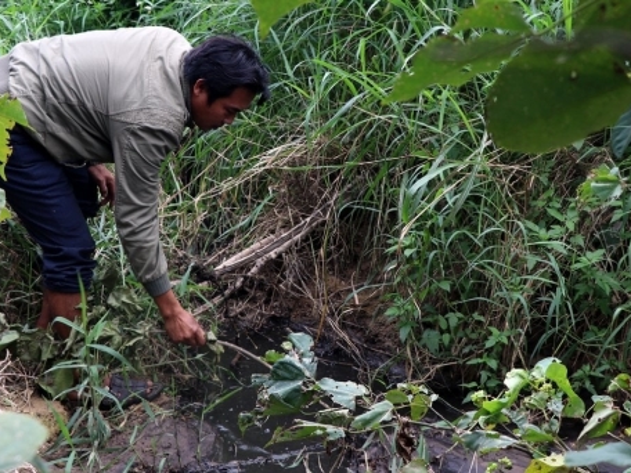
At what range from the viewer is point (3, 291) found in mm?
3869

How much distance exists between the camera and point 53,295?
3.63m

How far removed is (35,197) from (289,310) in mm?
1563

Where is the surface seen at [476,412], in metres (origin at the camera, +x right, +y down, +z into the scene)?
(0.32, 0.35, 2.05)

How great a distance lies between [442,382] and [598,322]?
0.66 meters

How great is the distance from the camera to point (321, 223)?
4709 mm

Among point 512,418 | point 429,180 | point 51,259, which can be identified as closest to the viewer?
point 512,418

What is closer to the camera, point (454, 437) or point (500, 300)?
point (454, 437)

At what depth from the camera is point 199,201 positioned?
472 cm

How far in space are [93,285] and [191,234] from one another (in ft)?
2.58

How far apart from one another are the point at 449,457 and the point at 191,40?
2573 millimetres

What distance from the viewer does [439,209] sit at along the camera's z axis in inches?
167

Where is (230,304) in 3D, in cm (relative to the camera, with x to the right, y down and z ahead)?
(-38, 31, 454)

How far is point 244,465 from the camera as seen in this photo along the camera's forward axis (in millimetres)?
3472

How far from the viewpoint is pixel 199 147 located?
5.00 metres

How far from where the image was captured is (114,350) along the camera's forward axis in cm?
343

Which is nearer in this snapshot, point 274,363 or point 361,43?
point 274,363

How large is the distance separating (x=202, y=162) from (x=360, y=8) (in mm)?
1062

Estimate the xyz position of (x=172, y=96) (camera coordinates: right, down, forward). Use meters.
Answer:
(-0.48, -0.47, 3.39)

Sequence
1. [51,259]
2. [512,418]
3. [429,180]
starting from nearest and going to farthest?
[512,418], [51,259], [429,180]

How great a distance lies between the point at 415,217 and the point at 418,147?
1.53 ft

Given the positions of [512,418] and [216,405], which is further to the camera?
[216,405]

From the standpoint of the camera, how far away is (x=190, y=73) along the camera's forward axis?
340 cm
